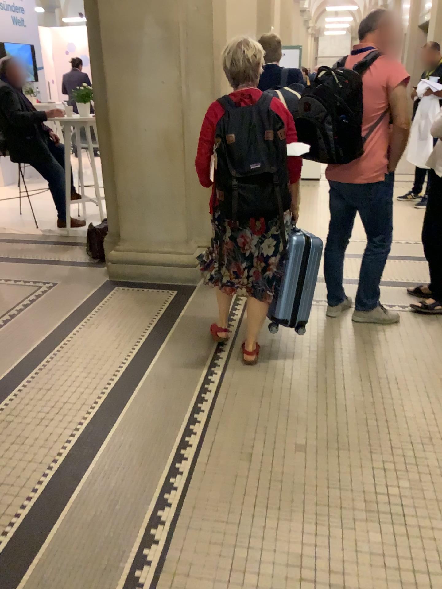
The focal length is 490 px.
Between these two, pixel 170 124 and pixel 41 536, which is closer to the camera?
pixel 41 536

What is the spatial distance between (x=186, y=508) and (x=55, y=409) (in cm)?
89

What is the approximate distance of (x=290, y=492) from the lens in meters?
1.85

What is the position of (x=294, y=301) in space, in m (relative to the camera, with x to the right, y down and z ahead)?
(0.37, 0.04, 2.52)

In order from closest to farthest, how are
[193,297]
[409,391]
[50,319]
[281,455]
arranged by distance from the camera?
[281,455]
[409,391]
[50,319]
[193,297]

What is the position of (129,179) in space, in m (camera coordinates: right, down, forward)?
(-0.68, -0.82, 3.58)

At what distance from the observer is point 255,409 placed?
2.33m

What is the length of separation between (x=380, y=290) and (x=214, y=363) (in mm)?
1495

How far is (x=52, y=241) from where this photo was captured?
474 centimetres

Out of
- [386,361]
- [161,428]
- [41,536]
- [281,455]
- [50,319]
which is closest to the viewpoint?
[41,536]

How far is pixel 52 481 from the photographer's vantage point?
1.92m

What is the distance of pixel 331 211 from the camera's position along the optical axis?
3016 mm

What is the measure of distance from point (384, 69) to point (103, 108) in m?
1.88

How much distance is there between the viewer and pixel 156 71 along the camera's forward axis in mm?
3254

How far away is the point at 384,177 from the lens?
2.81 metres

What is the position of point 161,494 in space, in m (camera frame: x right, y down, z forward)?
(-0.23, 0.76, 1.85)

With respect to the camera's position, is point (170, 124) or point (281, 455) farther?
point (170, 124)

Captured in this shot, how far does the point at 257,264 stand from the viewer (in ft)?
7.93

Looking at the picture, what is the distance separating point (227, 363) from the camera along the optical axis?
271 cm

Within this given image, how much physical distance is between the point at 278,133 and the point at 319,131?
21.3 inches

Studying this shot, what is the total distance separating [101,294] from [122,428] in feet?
5.21

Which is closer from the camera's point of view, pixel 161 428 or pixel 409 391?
pixel 161 428

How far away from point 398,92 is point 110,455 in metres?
2.27
